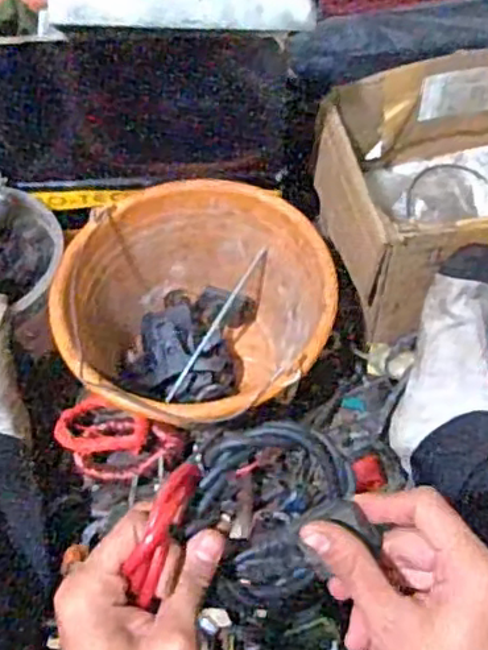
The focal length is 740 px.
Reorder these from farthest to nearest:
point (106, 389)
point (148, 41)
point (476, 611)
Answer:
point (148, 41) → point (106, 389) → point (476, 611)

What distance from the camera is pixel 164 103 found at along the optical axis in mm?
758

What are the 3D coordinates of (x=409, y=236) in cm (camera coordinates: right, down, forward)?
(14.5, -7.7, 64.4)

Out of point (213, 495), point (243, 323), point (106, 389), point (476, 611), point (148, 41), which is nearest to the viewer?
point (476, 611)

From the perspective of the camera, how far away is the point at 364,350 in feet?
2.530

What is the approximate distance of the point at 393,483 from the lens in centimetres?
74.8

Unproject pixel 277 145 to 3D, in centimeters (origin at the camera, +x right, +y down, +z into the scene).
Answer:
(3.6, -19.1, 78.1)

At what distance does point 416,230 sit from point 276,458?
0.314 m

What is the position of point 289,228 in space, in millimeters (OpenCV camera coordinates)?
(45, -96, 731)

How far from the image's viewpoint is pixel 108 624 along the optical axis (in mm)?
341

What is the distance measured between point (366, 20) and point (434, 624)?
0.596 metres

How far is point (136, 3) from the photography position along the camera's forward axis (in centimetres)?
53.6

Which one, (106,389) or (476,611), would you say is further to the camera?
(106,389)

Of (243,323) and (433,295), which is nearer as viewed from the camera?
(433,295)

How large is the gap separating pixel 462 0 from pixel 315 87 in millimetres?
172

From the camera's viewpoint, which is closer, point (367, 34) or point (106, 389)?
point (106, 389)

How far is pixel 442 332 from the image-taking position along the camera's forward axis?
26.63 inches

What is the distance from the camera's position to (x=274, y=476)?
0.400 meters

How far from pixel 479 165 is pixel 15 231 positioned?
0.523 meters

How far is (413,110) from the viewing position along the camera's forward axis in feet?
2.570

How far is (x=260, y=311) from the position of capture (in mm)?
840

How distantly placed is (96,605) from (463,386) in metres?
0.433

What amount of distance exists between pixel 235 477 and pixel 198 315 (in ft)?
1.495
